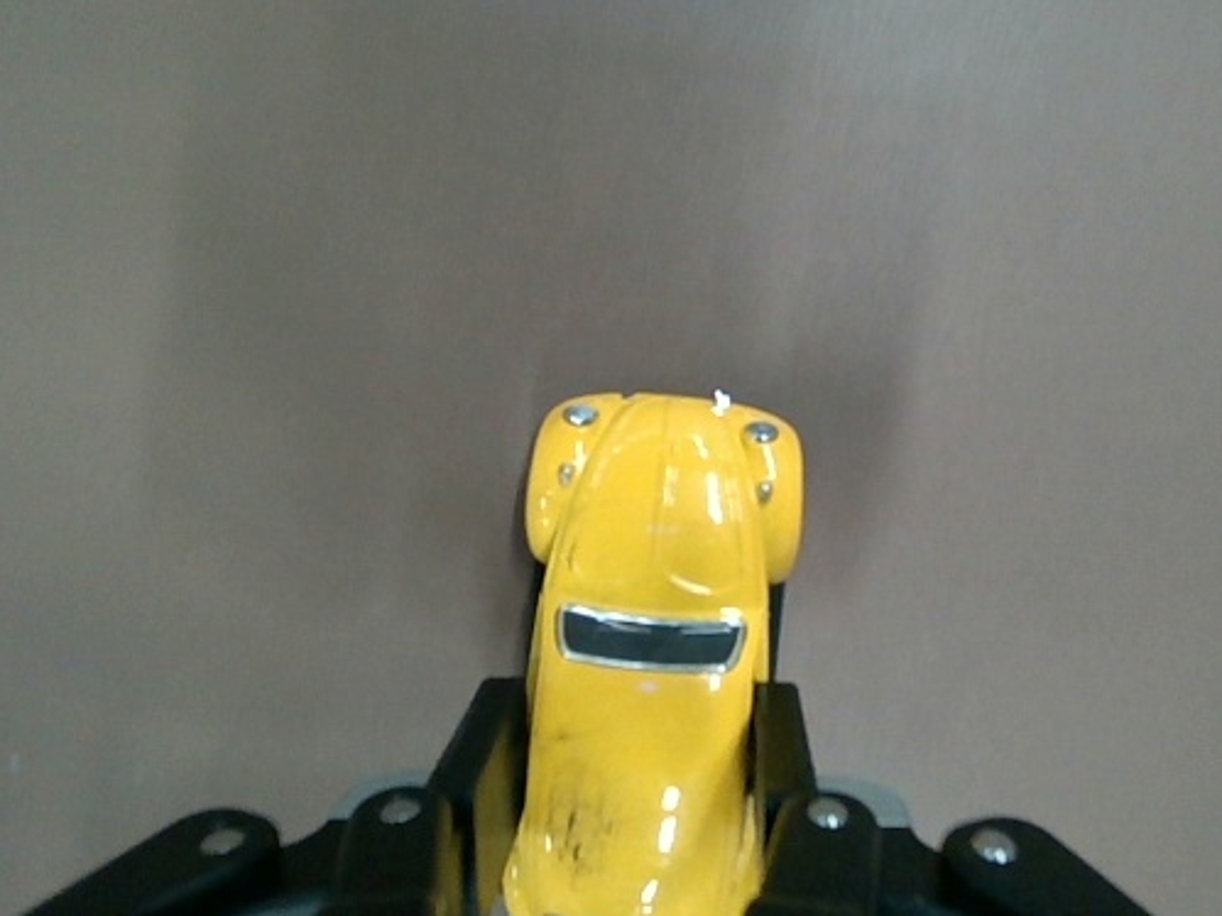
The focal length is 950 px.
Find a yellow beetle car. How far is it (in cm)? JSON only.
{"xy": [664, 498], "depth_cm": 15.5}
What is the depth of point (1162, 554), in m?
0.182
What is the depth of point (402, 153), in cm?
17.4
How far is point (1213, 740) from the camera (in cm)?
18.3
